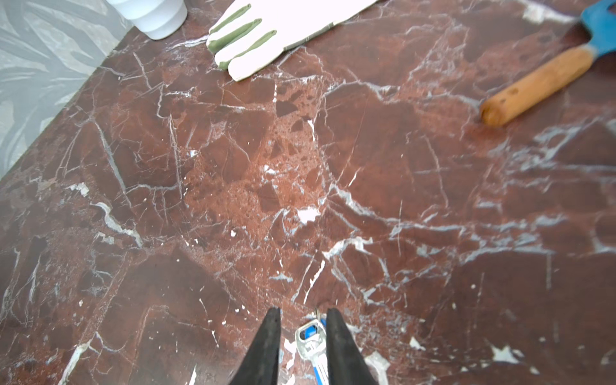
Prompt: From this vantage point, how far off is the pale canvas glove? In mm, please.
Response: ~304 mm

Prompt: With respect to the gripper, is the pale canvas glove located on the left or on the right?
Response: left

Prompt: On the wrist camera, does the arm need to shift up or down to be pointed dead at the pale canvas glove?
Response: up

